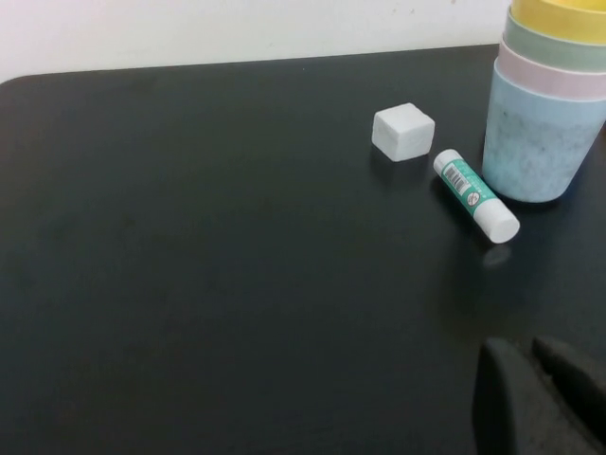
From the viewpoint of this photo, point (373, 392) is 30 cm away.
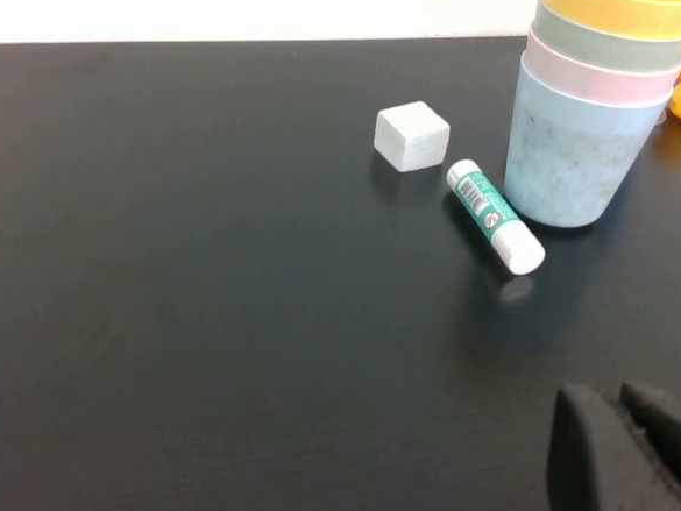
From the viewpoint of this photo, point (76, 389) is 31 cm away.
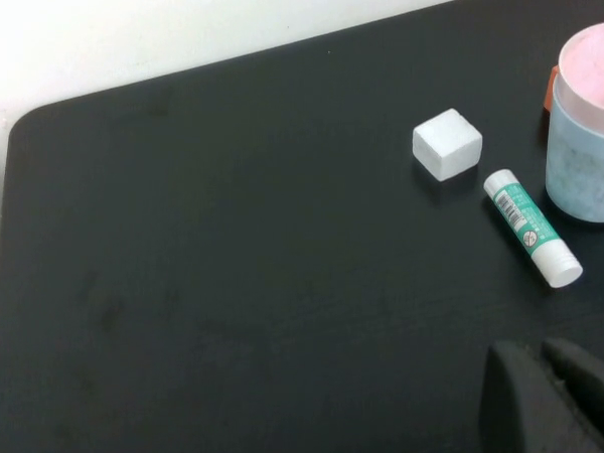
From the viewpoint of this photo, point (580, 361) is 10 cm away.
